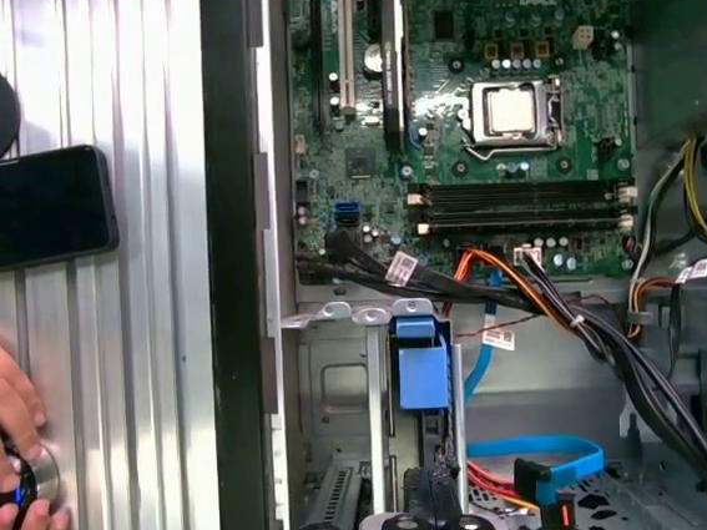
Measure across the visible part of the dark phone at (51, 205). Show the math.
Physical span ≈ 7.9 cm
Edges: (42, 152), (61, 259)
Apparent span = √((61 - 42)² + (259 - 152)²) = 109 px
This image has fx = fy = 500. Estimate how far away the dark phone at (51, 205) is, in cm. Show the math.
Depth = focal length × physical span / apparent span = 500 × 7.9 / 109 = 36.2 cm
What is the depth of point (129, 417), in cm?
37.1
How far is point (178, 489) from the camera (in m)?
0.371
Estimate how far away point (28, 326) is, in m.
0.370
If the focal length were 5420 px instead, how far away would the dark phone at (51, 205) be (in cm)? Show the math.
Depth = focal length × physical span / apparent span = 5420 × 7.9 / 109 = 392.8 cm
